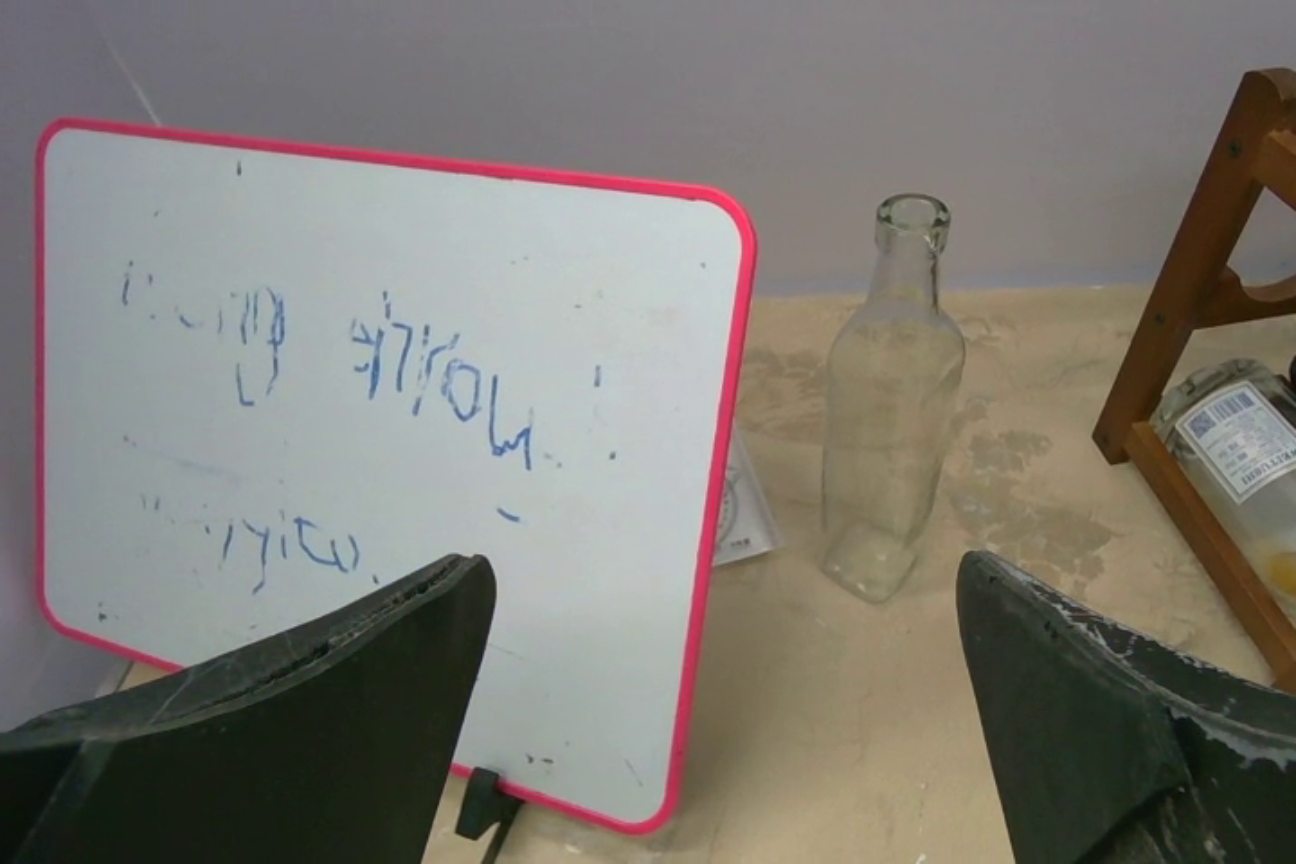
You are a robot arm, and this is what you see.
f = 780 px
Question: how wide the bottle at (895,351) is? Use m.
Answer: About 0.064 m

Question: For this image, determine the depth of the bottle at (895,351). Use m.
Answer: About 0.350 m

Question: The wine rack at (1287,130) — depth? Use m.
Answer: About 0.367 m

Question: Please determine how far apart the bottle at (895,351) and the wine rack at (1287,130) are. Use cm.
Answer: About 22.1 cm

